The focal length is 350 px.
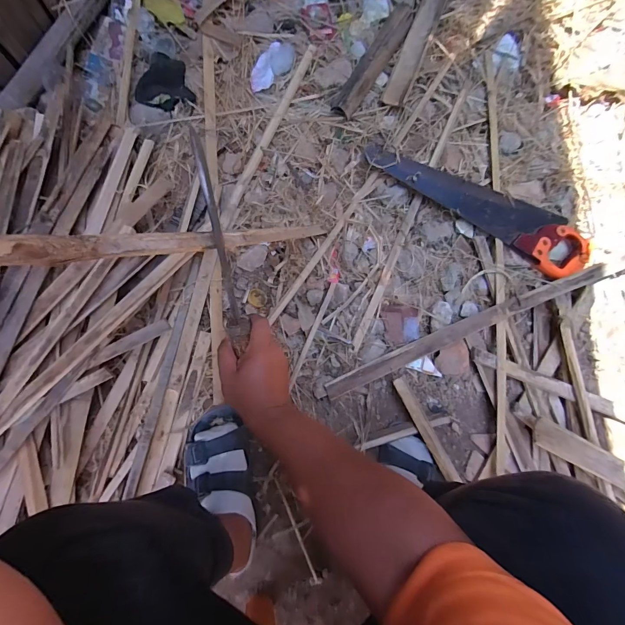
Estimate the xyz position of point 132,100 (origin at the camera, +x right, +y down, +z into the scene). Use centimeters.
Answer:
(-37.1, -43.7, 71.7)

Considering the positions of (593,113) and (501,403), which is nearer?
(501,403)

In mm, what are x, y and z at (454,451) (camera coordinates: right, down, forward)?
(280, 274, 686)

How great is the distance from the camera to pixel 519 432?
662 millimetres

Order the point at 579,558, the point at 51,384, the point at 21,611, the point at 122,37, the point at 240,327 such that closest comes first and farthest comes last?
the point at 21,611 < the point at 579,558 < the point at 240,327 < the point at 51,384 < the point at 122,37

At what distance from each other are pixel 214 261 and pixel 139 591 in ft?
1.644

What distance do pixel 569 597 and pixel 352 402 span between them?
1.383 feet

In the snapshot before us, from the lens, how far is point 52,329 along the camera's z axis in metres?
0.558

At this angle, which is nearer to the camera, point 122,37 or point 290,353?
point 290,353

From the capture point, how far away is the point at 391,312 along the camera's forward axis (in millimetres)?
684

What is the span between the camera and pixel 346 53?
0.787 metres

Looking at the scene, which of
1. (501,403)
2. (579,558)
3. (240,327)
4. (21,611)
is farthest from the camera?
(501,403)

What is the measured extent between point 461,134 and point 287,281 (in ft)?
1.671

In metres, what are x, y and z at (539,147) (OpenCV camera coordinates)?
(0.496, -0.360, 0.761)

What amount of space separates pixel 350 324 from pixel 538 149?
56.9cm

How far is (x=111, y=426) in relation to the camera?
0.619 m

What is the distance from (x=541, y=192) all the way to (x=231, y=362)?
0.752m

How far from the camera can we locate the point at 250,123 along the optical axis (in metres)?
0.736

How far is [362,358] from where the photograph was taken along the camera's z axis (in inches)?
26.27

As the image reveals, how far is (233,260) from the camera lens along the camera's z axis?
2.295ft

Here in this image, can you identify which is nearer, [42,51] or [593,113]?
[42,51]

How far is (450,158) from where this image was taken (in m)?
0.753

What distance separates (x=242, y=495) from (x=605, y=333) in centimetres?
80.3
